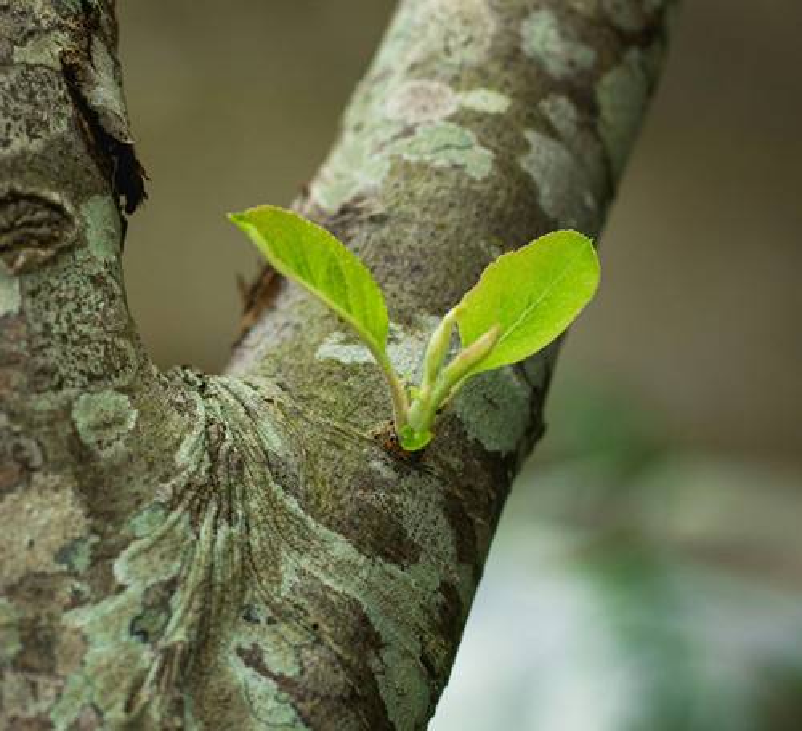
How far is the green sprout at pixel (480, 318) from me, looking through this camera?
36.7 cm.

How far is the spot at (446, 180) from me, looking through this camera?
44.5 cm.

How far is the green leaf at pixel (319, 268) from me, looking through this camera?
35.6 cm.

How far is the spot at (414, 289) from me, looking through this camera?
42.0 cm.

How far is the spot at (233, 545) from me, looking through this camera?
35.0 cm.

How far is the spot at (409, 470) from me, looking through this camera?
38.1 cm.

